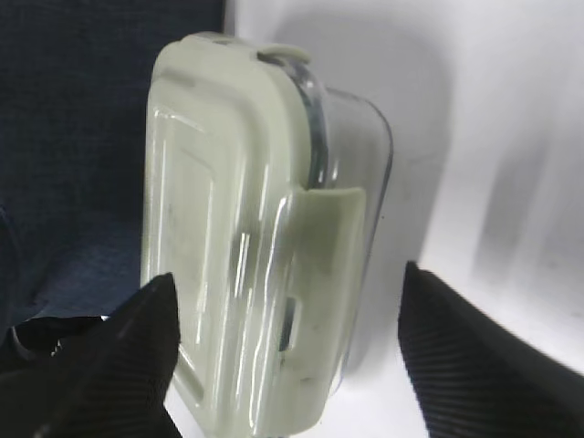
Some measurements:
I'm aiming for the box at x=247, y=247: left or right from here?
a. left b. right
a. left

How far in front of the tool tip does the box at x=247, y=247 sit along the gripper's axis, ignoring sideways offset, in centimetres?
1.4 centimetres

